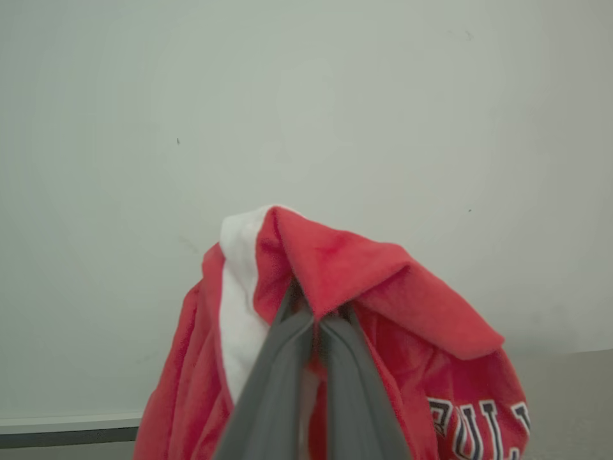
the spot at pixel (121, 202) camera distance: 19.1 in.
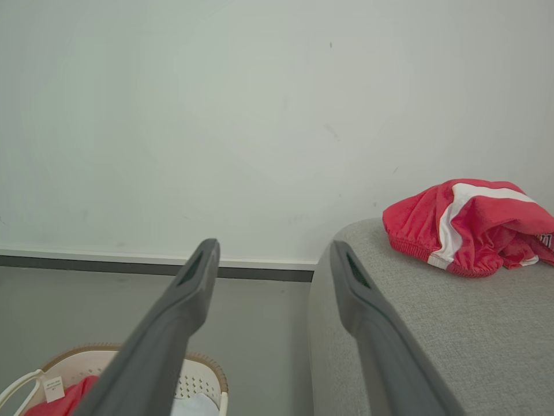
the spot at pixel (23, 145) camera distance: 26.9 in.
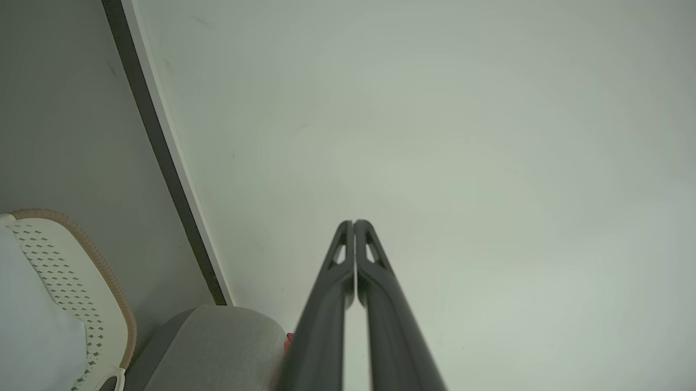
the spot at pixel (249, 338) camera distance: 24.4 in.
